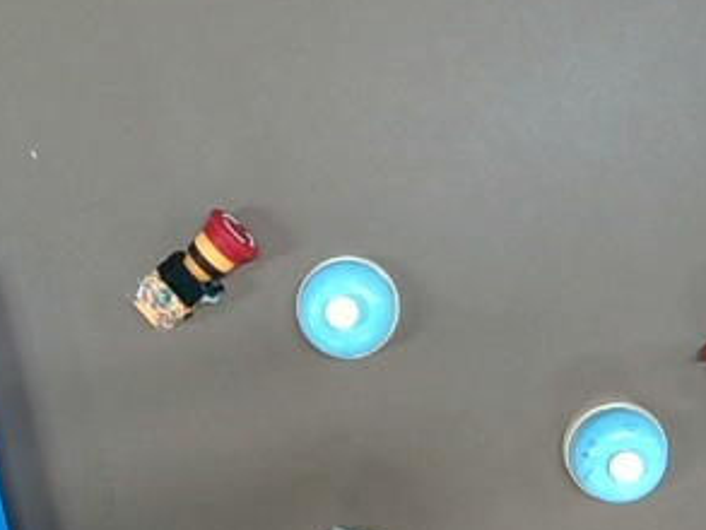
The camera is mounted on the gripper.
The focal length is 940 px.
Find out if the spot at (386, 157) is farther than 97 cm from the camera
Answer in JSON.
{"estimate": false}
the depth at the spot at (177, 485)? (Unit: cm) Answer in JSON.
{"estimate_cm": 61}
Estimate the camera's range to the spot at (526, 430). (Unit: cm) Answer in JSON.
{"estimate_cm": 59}
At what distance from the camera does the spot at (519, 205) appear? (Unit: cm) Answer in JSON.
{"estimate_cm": 58}
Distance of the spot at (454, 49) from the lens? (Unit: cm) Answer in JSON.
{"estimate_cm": 57}
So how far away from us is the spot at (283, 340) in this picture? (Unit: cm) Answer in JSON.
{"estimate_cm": 60}
